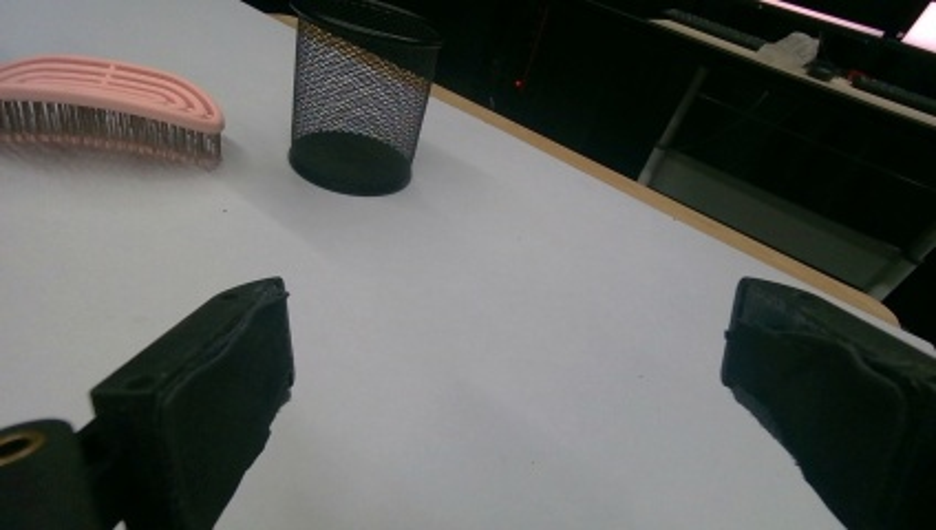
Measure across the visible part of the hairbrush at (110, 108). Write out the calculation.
Physical size ~ 5.1 cm
Edges: (106, 149), (116, 63)
Size in pixels = sqrt((116 - 106)**2 + (149 - 63)**2) = 87 px
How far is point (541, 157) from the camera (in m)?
0.441
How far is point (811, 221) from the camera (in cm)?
148.1
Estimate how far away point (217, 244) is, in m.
0.234
